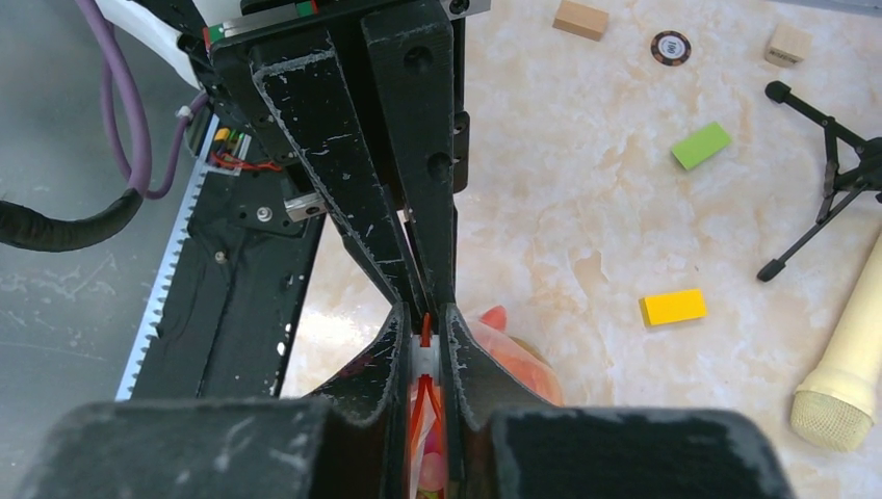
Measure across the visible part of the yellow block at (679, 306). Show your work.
True span ≈ 5.4 cm
Opposite edges: (642, 312), (704, 302)
Span in pixels = √((704 − 642)² + (312 − 302)²) = 63 px
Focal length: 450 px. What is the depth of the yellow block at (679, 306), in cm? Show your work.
Depth = focal length × true span / span in pixels = 450 × 5.4 / 63 = 38.6 cm
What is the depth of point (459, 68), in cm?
15.5
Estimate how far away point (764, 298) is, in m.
0.396
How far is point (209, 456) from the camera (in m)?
0.031
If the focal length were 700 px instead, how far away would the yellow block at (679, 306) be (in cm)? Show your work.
Depth = focal length × true span / span in pixels = 700 × 5.4 / 63 = 60.0 cm
